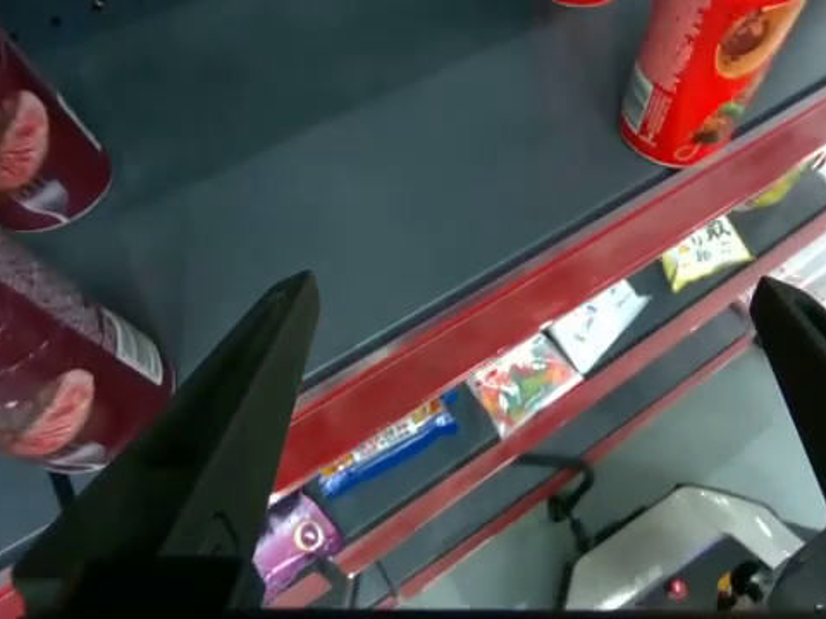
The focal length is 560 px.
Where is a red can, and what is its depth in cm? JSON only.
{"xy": [713, 40], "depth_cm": 25.9}
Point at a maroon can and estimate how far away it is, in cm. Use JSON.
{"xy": [59, 375], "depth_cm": 19.0}
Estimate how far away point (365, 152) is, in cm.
32.1
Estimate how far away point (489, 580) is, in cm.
108.9
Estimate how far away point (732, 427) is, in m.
1.28
